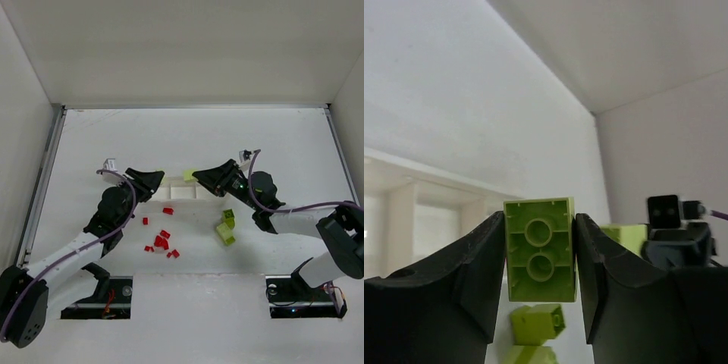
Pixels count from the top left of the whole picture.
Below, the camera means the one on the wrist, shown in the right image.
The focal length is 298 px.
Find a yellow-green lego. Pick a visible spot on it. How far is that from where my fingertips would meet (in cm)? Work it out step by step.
Where the fingertips would meet: pixel (545, 218), depth ≈ 14.9 cm
Yellow-green lego: pixel (539, 248), depth ≈ 13.6 cm
Ahead = object depth - fingertip depth = 13.6 - 14.9 = -1.3 cm
Right of the fingertips ≈ -0.2 cm
Down from the fingertips ≈ 1.3 cm
Total distance = √(ahead² + right² + down²) = √((-1.3)² + (-0.2)² + 1.3²) = 1.8 cm
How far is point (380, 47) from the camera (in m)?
0.299
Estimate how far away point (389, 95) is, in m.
0.295
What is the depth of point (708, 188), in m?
0.762
